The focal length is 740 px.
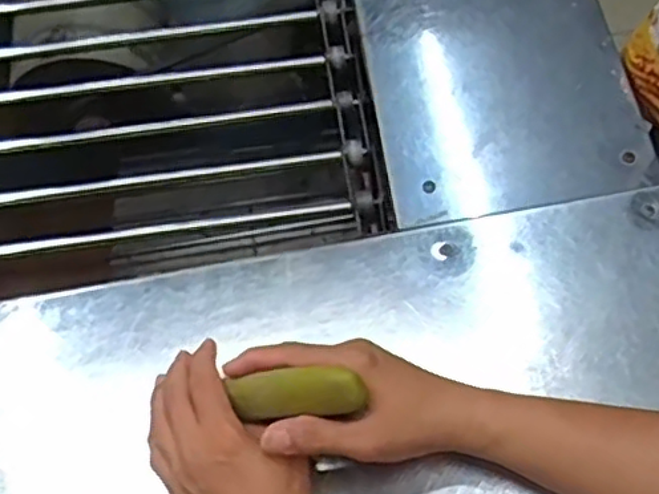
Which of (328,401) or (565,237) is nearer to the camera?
(328,401)

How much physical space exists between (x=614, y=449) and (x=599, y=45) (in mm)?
397

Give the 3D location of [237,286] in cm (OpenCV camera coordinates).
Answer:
(-7.2, 3.2, 60.0)

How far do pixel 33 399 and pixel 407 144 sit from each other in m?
0.361

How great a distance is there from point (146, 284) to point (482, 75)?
0.340 meters

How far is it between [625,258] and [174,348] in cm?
35.7

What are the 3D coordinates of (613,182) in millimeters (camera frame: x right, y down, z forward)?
(233, -53, 594)

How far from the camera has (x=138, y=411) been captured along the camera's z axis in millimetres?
558

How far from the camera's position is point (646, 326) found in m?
0.537

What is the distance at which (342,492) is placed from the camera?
521mm

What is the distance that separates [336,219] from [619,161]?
9.89 inches

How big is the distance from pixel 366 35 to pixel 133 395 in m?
0.390

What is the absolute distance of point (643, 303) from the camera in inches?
21.47

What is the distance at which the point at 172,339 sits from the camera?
0.583m

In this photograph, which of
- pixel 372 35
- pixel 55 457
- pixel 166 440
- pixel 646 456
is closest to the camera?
pixel 646 456

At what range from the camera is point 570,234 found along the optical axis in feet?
1.890

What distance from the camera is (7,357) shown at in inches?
23.55

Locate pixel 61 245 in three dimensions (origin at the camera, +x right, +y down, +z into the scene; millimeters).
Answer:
(-240, -1, 699)

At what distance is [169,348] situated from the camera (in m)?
0.579

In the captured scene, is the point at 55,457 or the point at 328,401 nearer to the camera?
the point at 328,401

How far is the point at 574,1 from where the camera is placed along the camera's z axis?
2.300ft

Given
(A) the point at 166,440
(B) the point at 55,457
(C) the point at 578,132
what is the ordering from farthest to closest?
(C) the point at 578,132
(B) the point at 55,457
(A) the point at 166,440

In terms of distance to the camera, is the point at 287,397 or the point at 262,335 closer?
the point at 287,397
